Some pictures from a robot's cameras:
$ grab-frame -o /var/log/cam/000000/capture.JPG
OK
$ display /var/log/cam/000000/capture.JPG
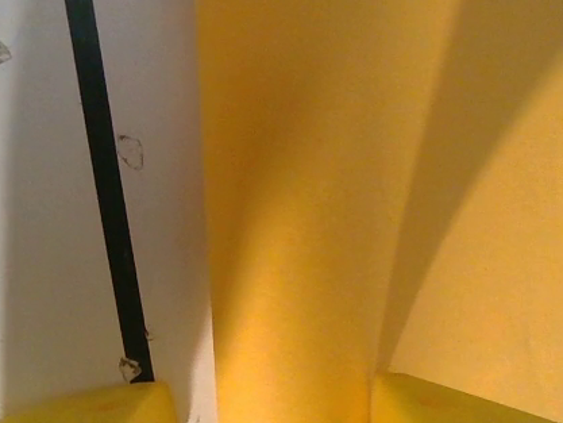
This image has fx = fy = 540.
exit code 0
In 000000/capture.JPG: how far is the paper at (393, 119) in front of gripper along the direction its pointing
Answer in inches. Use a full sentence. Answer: Along the gripper's pointing direction, the paper at (393, 119) lies ahead of the fingertips by 1.1 inches.
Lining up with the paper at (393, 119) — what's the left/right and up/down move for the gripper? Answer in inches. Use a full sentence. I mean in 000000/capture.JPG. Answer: The horizontal and vertical correction to target the paper at (393, 119) is 1.0 inches right and 1.7 inches up.
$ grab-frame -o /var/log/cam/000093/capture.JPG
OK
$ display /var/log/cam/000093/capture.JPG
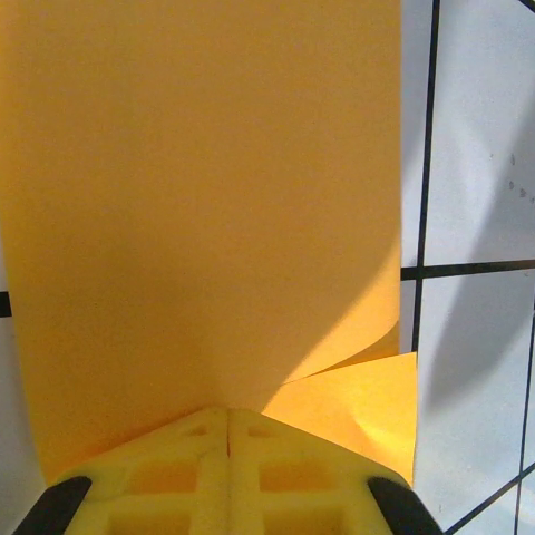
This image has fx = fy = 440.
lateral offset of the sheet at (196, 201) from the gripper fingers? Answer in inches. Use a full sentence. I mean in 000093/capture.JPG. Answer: The left-right offset of the sheet at (196, 201) with respect to the end effector is 0.2 inches left.
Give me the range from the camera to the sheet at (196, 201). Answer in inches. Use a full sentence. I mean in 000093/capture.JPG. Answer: Measured from the camera, the sheet at (196, 201) is 3.4 inches away.
